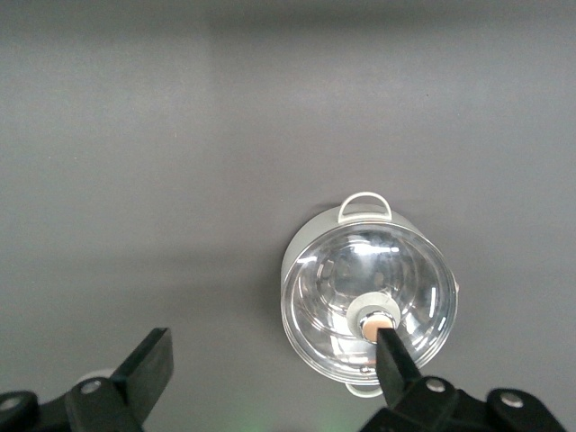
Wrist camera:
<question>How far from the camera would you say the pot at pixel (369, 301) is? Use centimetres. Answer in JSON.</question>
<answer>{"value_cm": 42.5}</answer>
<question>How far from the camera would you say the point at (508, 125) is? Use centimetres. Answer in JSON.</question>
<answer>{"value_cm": 54.9}</answer>
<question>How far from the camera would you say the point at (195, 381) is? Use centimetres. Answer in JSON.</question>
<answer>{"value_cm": 65.0}</answer>
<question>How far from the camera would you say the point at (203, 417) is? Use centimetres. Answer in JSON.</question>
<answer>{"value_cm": 66.6}</answer>
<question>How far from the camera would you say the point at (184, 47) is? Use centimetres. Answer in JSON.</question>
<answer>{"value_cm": 53.1}</answer>
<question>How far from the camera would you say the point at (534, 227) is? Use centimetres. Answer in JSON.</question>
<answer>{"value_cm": 58.3}</answer>
